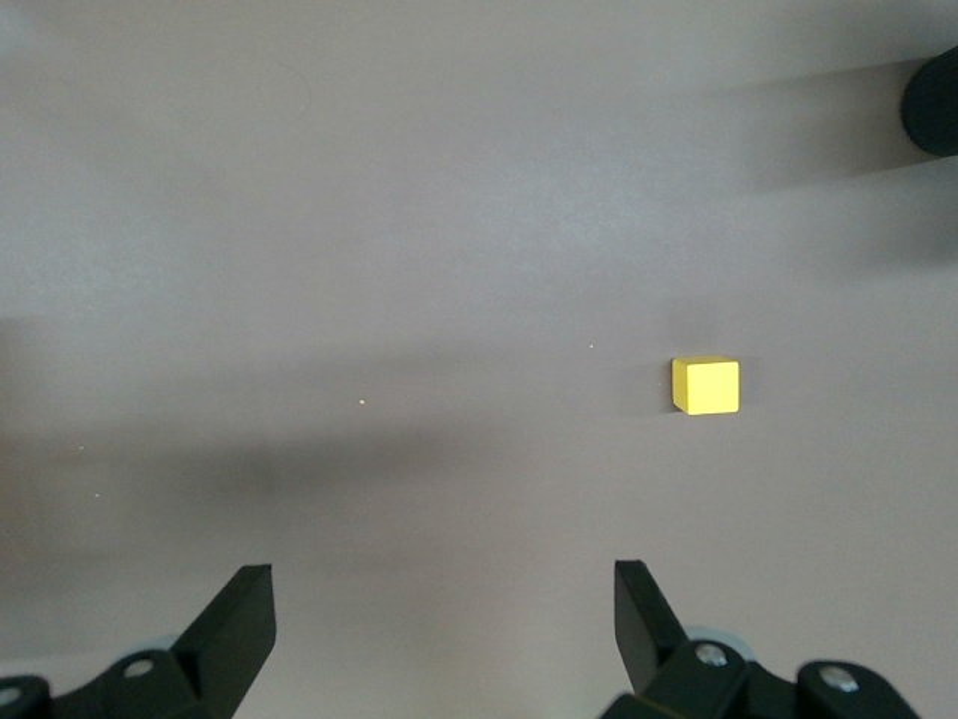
The estimated depth of the yellow block from the camera is 22 inches.
